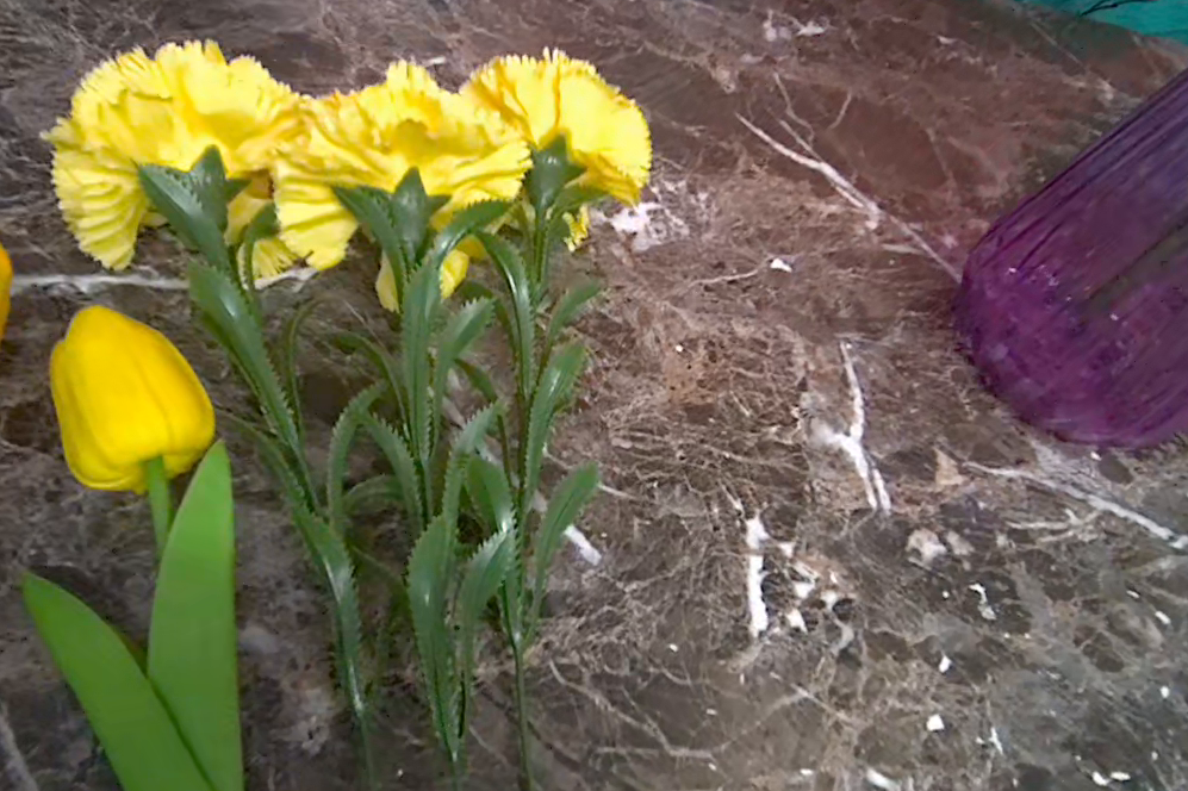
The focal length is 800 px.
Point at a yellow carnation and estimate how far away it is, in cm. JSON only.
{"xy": [395, 131], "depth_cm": 22.8}
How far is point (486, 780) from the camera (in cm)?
20.9
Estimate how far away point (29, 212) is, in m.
0.25
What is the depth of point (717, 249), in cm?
33.1
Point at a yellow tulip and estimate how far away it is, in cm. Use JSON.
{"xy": [124, 384], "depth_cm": 19.8}
